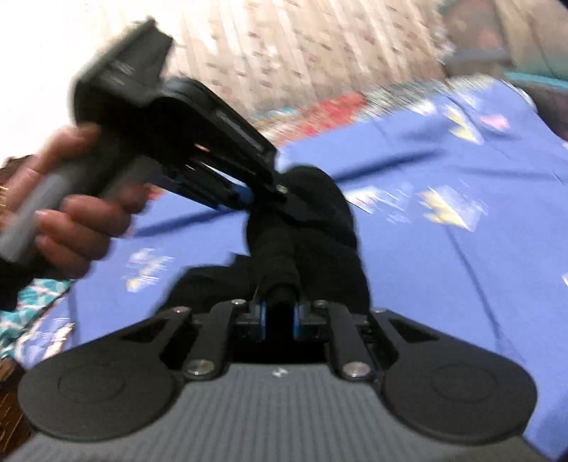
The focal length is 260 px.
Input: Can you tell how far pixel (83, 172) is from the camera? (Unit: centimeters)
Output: about 11.7 centimeters
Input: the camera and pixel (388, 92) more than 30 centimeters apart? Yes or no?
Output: yes
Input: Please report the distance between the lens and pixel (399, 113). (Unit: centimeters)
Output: about 54.4 centimeters
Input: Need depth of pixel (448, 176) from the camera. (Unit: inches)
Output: about 14.5 inches
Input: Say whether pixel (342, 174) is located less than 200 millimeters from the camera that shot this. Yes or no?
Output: no
